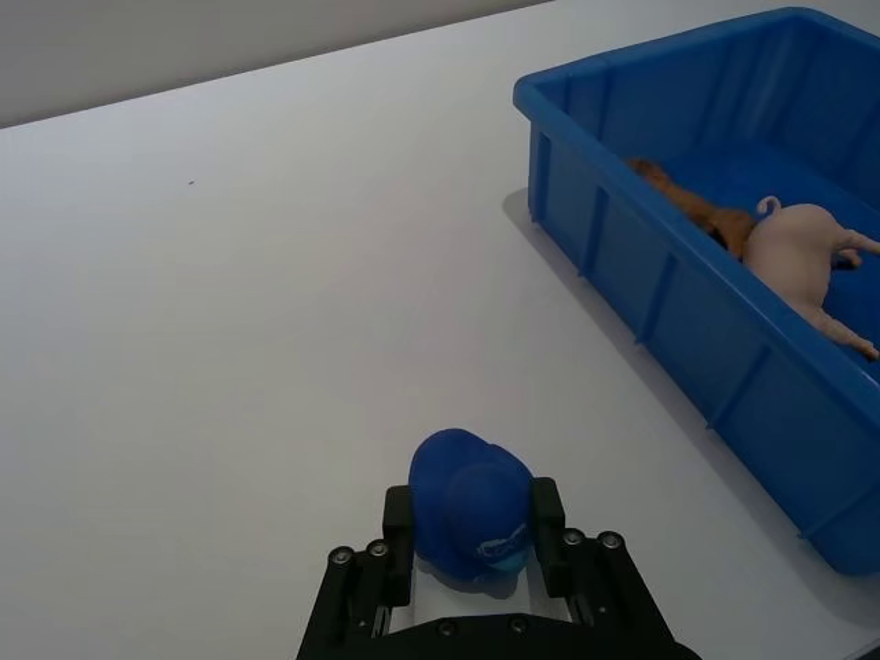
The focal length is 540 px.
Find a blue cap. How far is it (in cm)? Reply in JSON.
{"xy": [470, 508], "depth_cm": 14.8}
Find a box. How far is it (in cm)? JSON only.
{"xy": [646, 294], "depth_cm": 21.6}
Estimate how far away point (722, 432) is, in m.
0.20
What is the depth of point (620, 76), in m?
0.25
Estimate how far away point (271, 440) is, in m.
0.21
